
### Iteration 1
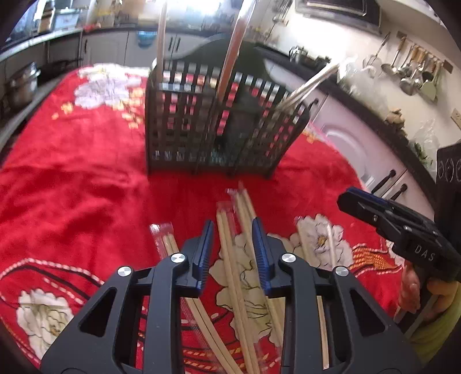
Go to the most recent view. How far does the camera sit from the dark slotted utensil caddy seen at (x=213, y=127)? 174 millimeters

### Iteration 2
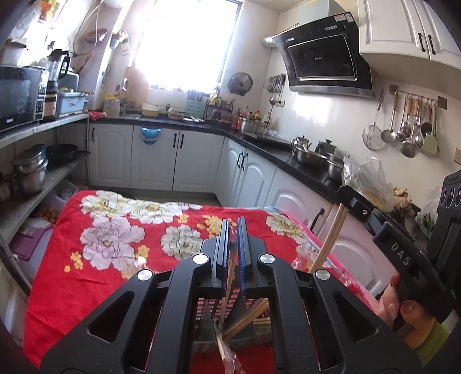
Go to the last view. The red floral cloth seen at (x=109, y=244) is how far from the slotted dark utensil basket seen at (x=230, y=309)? 299 millimeters
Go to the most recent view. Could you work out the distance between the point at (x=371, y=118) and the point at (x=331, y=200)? 758 millimeters
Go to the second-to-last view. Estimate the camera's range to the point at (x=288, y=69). 667 millimeters
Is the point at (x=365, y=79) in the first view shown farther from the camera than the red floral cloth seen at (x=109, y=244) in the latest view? yes
